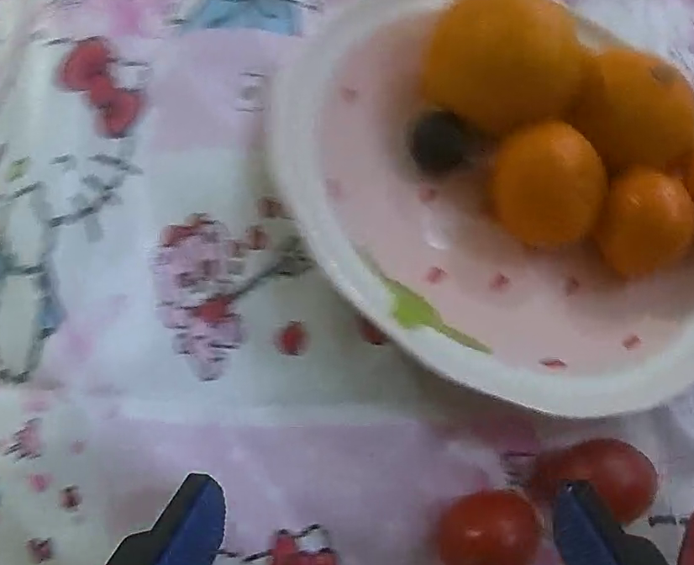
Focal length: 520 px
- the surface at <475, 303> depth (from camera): 17.4 cm.
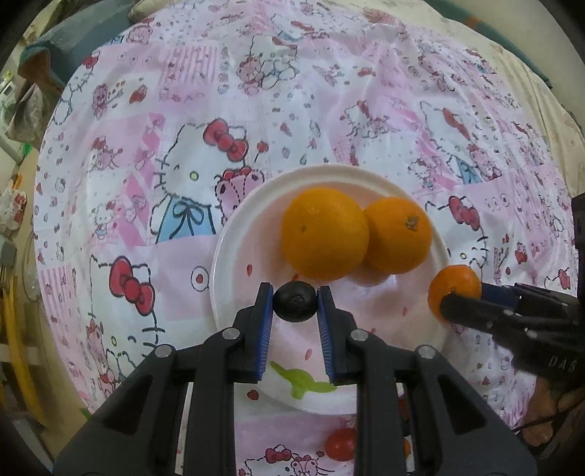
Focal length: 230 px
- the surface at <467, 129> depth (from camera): 23.8 cm.
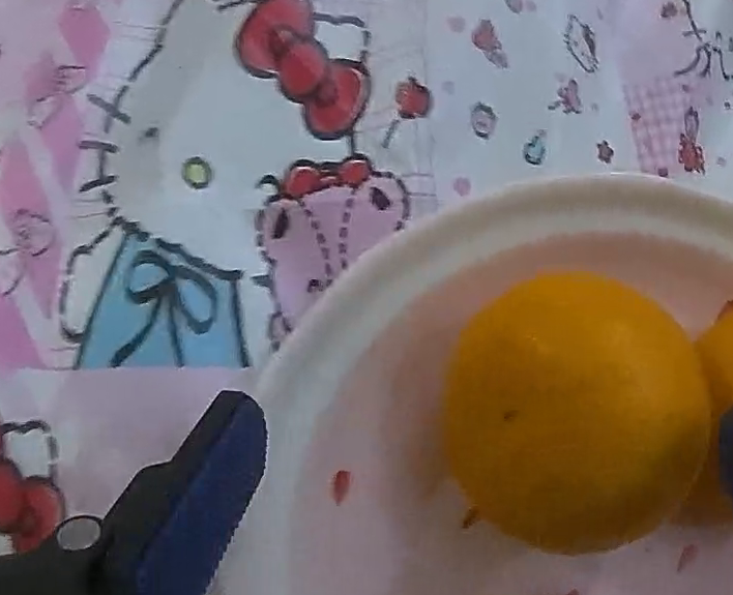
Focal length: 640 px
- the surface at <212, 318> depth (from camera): 16.9 cm.
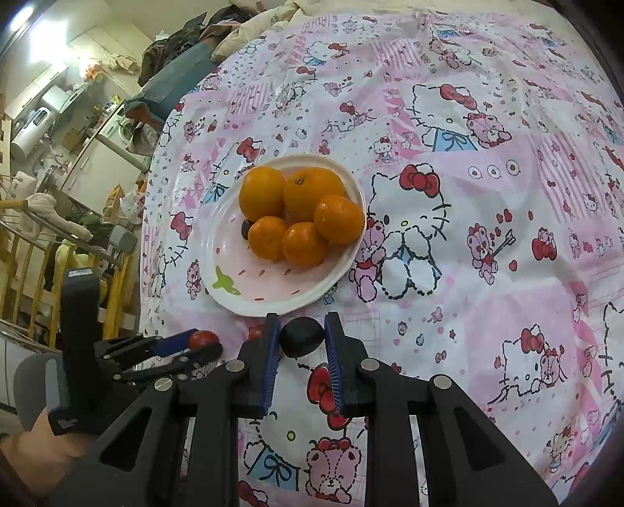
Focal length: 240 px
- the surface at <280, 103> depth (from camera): 38.0 cm.
